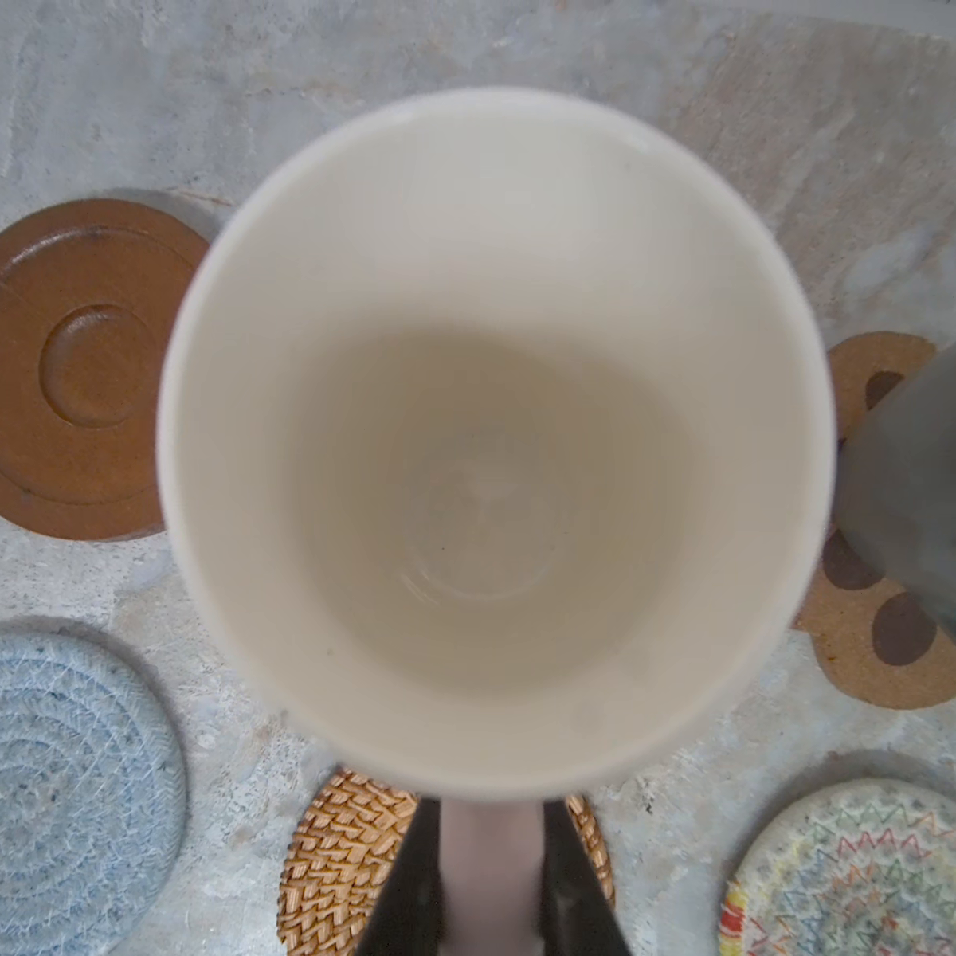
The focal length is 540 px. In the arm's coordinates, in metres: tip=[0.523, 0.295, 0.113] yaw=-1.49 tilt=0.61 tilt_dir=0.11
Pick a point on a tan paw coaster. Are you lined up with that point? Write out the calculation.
Tan paw coaster: at (890, 659)
Where the gripper would land if lowered straight down: (470, 823)
Error right in the image ≈ 0.138 m
Error up in the image ≈ 0.017 m
Image right, in the arm's axes = (cos(yaw), sin(yaw)) = (cos(-1.49), sin(-1.49)) = (0.081, -0.997)
Image up, in the arm's axes = (-sin(yaw), cos(yaw)) = (0.997, 0.081)
Move = error right × image right + error up × image up = 0.138 × (0.081, -0.997) + 0.017 × (0.997, 0.081) = (0.028, -0.136) m
Goal = tip + move = (0.523, 0.295) + (0.028, -0.136) = (0.551, 0.159) m
Length of the move = √(0.028² + (-0.136)²) = 0.139 m
Lined up (within 0.02 m)? 0.139 ≥ 0.02, so no
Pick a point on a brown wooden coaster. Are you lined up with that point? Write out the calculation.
Brown wooden coaster: at (51, 336)
Where the gripper would land if lowered straight down: (470, 823)
Error right in the image ≈ -0.145 m
Error up in the image ≈ 0.122 m
Image right, in the arm's axes = (cos(yaw), sin(yaw)) = (cos(-1.49), sin(-1.49)) = (0.081, -0.997)
Image up, in the arm's axes = (-sin(yaw), cos(yaw)) = (0.997, 0.081)
Move = error right × image right + error up × image up = -0.145 × (0.081, -0.997) + 0.122 × (0.997, 0.081) = (0.110, 0.154) m
Goal = tip + move = (0.523, 0.295) + (0.110, 0.154) = (0.633, 0.449) m
Length of the move = √(0.110² + 0.154²) = 0.189 m
Lined up (within 0.02 m)? 0.189 ≥ 0.02, so no
